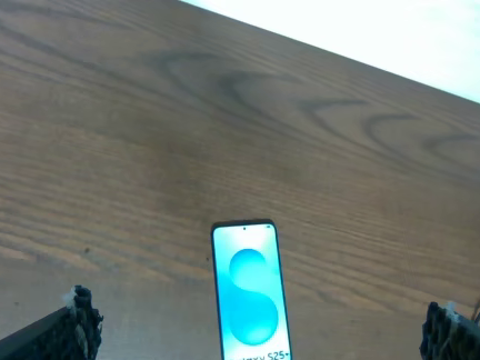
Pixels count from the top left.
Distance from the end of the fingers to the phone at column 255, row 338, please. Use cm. 30.8 cm.
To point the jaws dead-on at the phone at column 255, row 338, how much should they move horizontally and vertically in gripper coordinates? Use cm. Left by 1.0 cm / down by 22.7 cm.
